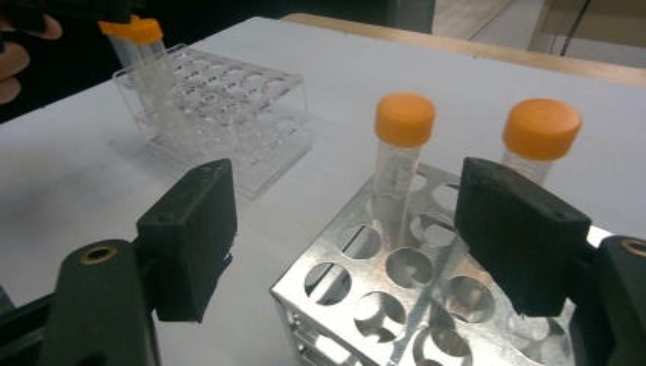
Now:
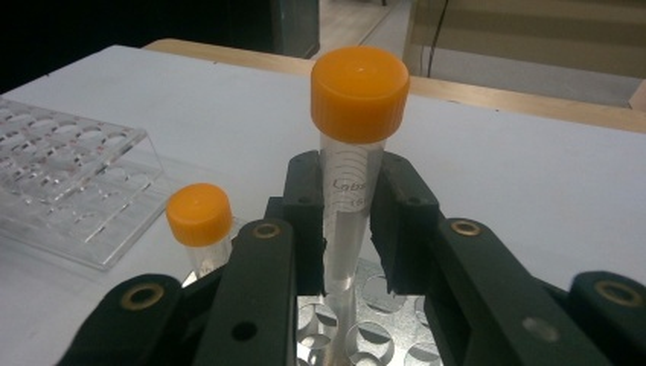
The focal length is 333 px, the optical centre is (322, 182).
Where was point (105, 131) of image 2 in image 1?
[267, 76]
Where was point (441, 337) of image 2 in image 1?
on the gripper
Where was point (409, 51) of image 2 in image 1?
[537, 40]
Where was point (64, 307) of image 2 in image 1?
hidden
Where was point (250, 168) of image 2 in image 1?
hidden
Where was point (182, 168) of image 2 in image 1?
[316, 122]
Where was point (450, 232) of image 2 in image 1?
on the gripper
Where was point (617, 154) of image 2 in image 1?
out of view
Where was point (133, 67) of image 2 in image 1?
[271, 35]
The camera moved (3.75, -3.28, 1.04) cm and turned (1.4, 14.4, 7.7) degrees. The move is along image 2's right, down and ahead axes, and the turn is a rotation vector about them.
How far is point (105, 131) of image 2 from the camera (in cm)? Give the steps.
Same point in image 1: (267, 76)
Lens distortion: small
Without the rotation = (267, 76) rotated by (-1.4, -14.4, -7.7) degrees = (162, 91)
Disparity in x = 162 - 105 = 57 px
Pixels from centre = 162 - 322 = -160 px
Depth = (focal length · move right - pixels from centre · move ahead) / disparity = (333 · 3.75 - (-160) · 1.04) / 57 = (1248.75 - (-166.4)) / 57 = 1415.15 / 57 = 24.8 cm
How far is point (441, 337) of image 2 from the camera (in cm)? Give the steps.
Same point in image 1: it moves with the camera, so can't triangulate
Depth ≈ 6.8 cm
